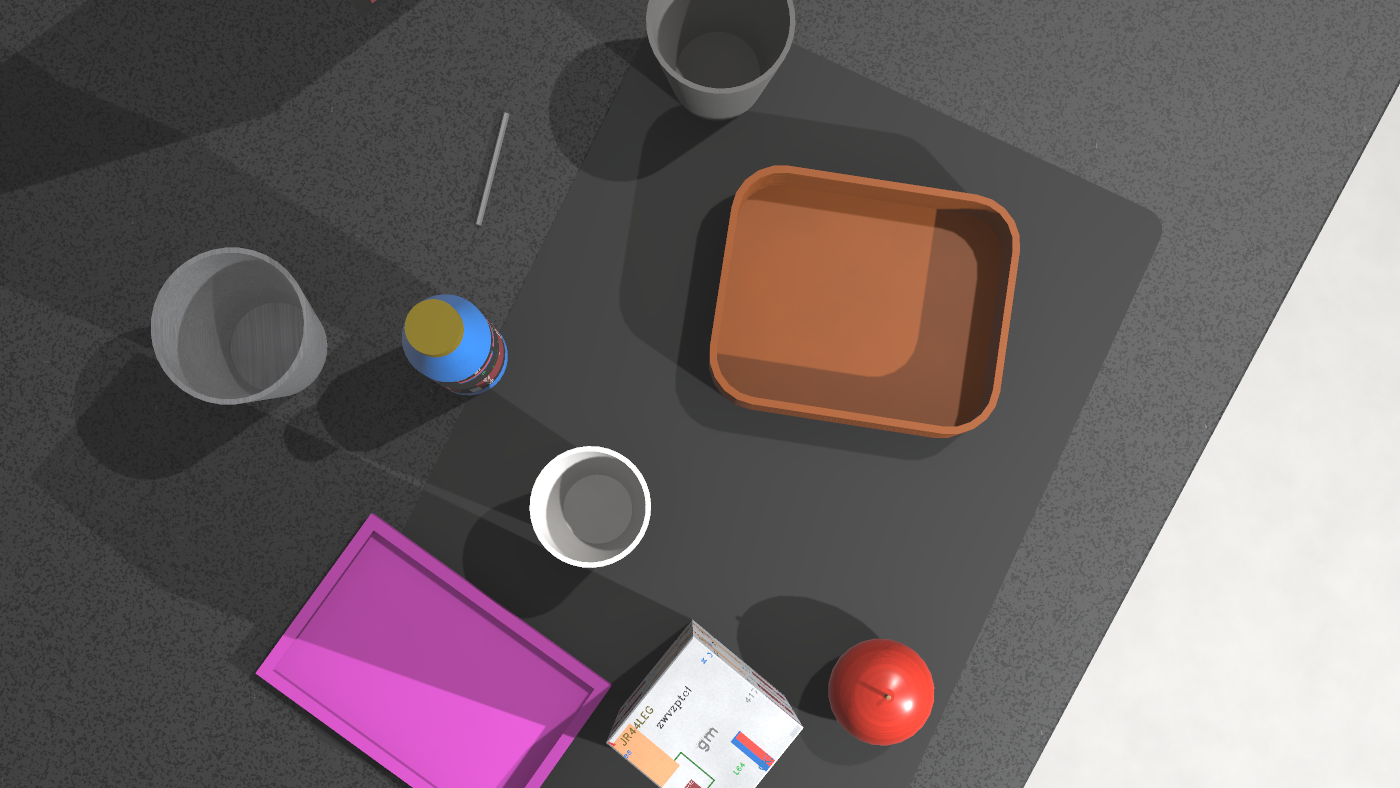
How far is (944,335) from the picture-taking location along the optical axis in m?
1.065

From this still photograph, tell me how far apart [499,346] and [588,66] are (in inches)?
7.69

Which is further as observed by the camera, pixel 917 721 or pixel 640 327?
pixel 640 327

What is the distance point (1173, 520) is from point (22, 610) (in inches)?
49.10

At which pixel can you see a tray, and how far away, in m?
(430,671), 1.046 m

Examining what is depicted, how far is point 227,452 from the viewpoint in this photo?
1.060 meters

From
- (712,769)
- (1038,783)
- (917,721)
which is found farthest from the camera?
(1038,783)

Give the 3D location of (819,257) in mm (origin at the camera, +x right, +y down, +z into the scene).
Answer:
(74, -85, 1069)

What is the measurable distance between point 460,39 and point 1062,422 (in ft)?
1.468

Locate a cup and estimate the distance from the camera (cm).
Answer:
[590, 506], 105.4 cm

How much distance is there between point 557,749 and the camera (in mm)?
1035

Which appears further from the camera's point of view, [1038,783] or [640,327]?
[1038,783]

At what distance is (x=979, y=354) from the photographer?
1.064 metres

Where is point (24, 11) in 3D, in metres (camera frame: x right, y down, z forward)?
(-0.426, -0.242, 1.083)

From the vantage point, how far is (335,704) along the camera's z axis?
3.425ft

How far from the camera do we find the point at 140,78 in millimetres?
1080

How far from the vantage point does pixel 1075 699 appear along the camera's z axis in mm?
1861

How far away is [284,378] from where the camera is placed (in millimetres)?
953

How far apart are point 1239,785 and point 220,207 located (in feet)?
4.255
